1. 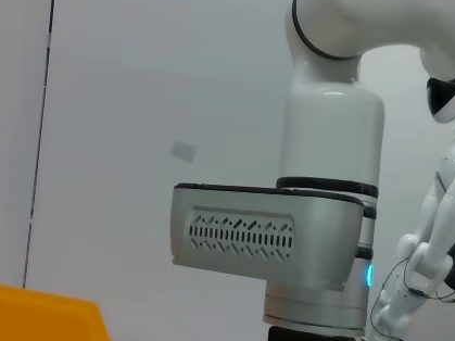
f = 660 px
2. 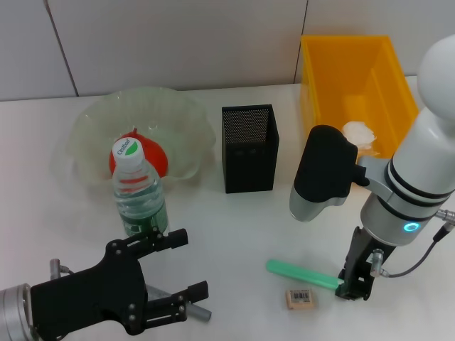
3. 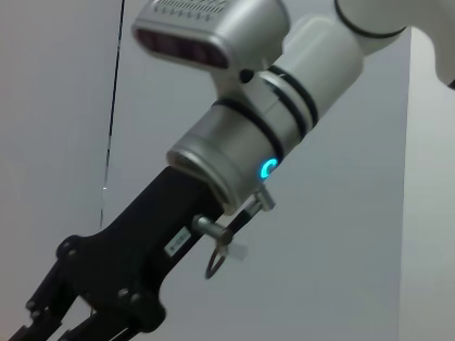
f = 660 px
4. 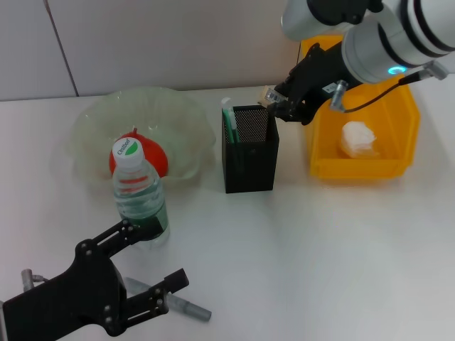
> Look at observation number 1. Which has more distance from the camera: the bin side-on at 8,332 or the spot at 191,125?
The spot at 191,125.
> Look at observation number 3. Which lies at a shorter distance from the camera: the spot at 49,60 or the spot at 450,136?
The spot at 49,60.
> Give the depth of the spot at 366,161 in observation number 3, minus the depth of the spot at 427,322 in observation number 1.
-1.68 metres.
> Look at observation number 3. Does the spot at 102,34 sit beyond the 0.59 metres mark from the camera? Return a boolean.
True
